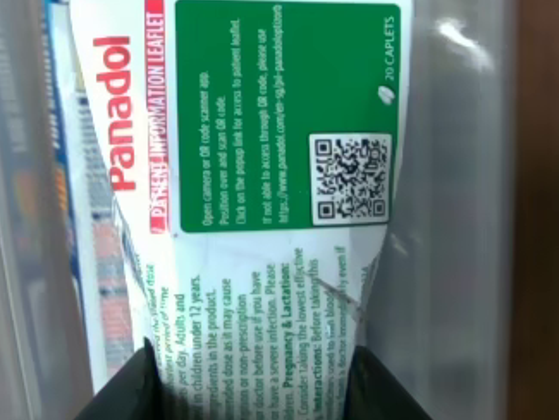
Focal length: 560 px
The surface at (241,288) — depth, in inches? 3.1 in
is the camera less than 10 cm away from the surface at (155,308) yes
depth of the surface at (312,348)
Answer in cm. 8.1 cm
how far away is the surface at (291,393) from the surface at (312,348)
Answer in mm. 7 mm
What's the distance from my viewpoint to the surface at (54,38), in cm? 17.1 cm
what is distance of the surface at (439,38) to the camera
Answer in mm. 225 mm
